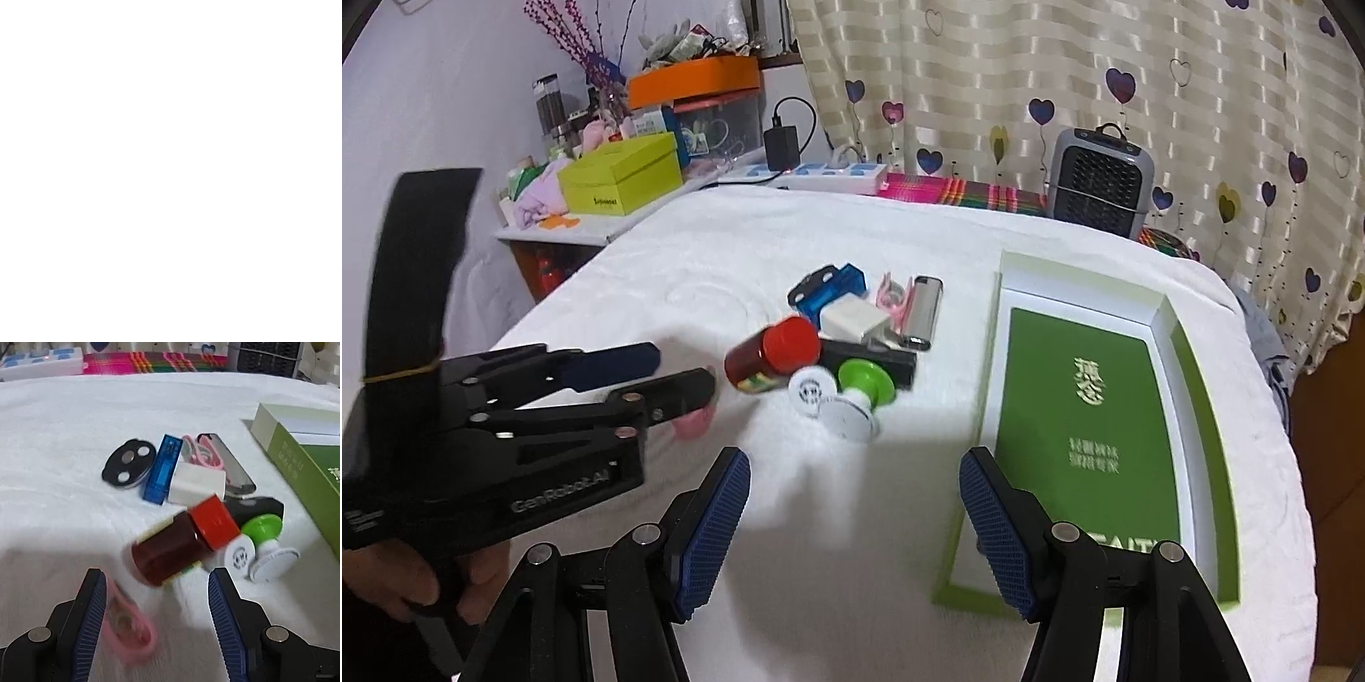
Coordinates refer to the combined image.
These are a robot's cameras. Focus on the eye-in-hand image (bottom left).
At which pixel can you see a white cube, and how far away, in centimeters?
[197,482], 21.5 centimeters

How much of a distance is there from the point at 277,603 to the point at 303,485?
0.108m

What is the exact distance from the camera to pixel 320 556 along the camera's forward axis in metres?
0.203

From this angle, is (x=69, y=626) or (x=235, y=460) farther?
(x=235, y=460)

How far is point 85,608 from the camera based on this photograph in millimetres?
91

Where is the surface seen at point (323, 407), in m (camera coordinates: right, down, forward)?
(0.234, -0.154, 0.393)

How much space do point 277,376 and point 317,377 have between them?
467 millimetres

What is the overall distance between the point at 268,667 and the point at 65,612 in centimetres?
6.3

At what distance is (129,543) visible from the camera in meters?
0.192

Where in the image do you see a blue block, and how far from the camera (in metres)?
(161, 469), 0.215 metres

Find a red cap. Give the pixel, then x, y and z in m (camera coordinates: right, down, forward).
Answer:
[214,523], at (0.023, 0.006, 0.153)

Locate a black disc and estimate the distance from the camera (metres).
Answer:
(129, 465), 0.227 metres

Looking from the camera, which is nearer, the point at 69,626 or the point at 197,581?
the point at 69,626

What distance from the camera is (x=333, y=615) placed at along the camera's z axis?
169 millimetres

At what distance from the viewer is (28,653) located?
0.067 metres

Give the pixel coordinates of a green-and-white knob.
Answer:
(263, 538)

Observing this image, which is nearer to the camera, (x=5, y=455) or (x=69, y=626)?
(x=69, y=626)

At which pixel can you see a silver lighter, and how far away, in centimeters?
(234, 465), 25.2 centimeters

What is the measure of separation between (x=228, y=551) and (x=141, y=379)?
11.73 inches

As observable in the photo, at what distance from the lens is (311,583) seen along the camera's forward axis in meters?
0.186

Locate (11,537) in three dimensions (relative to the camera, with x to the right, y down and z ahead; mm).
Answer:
(-105, 18, 180)

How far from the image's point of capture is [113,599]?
0.151 m

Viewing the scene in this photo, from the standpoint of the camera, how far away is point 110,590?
6.13 inches
